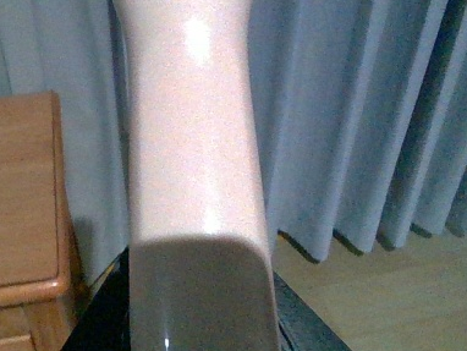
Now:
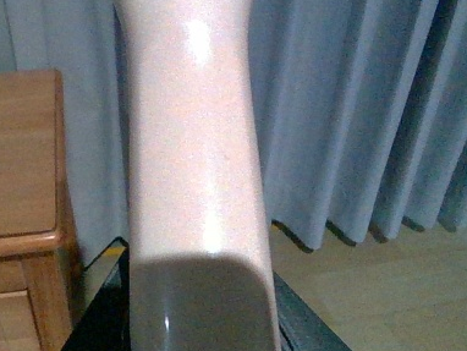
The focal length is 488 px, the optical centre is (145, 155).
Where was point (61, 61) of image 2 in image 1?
[58, 83]
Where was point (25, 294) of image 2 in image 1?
[28, 338]
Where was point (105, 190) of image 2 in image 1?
[107, 209]
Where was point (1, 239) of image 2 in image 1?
[1, 288]
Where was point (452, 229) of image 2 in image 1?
[462, 234]
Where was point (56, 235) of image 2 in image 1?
[59, 282]
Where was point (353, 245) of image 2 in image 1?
[361, 254]
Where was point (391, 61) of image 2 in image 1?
[398, 72]
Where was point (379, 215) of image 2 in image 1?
[387, 223]
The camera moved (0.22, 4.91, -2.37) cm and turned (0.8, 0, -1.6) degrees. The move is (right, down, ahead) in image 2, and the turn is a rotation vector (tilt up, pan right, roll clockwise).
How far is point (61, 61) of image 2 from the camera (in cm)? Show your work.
Same point in image 1: (58, 83)
Lens distortion: small
With the camera's turn undone = (58, 83) rotated by (-0.8, 0, 1.6) degrees = (60, 88)
Shift in y = 88 - 61 = 27 px
Pixels from centre = 88 - 155 = -67 px
Depth = (focal length * move down - pixels from centre * move ahead) / shift = (488 * 4.91 - (-67) * (-2.37)) / 27 = (2396.08 - 158.79) / 27 = 2237.29 / 27 = 82.9 cm
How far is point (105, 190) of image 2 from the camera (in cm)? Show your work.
Same point in image 1: (107, 209)
Lens distortion: small
With the camera's turn undone = (107, 209) rotated by (-0.8, 0, 1.6) degrees = (105, 215)
Shift in y = 215 - 190 = 25 px
Pixels from centre = 215 - 155 = 60 px
Depth = (focal length * move down - pixels from centre * move ahead) / shift = (488 * 4.91 - 60 * (-2.37)) / 25 = (2396.08 - (-142.2)) / 25 = 2538.28 / 25 = 101.5 cm
